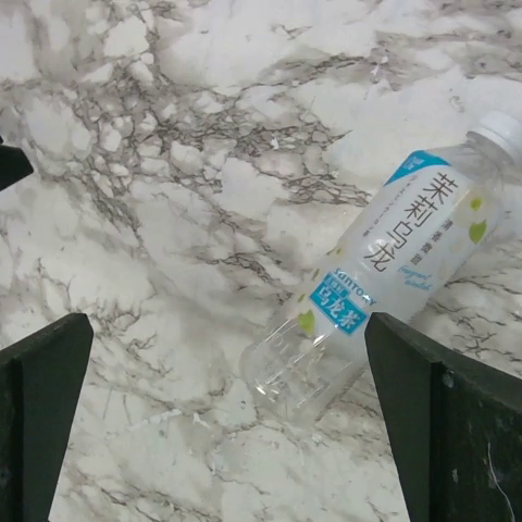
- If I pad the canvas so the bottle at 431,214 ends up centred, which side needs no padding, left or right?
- Left.
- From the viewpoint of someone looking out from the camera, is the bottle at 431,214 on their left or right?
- Right.
